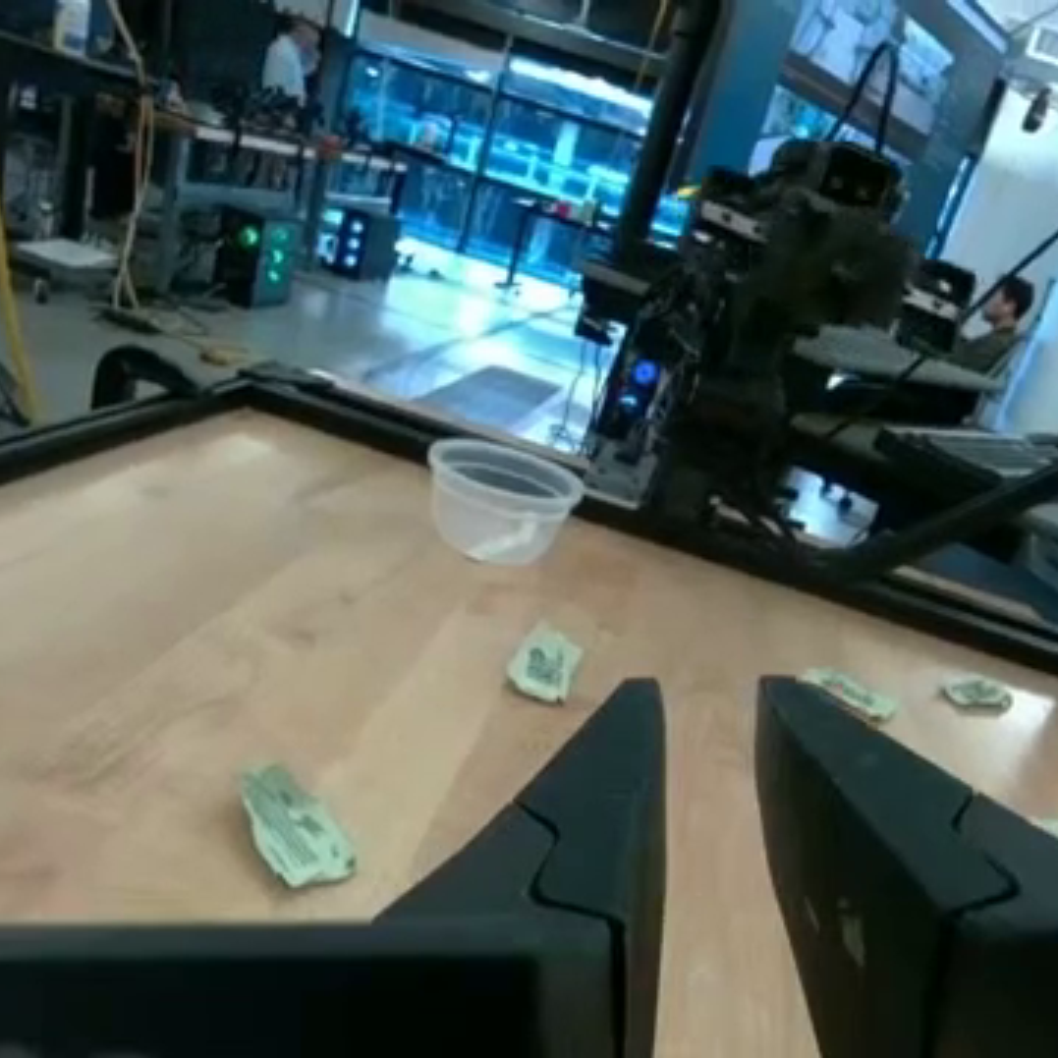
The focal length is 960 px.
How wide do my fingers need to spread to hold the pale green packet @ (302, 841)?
0.029 metres
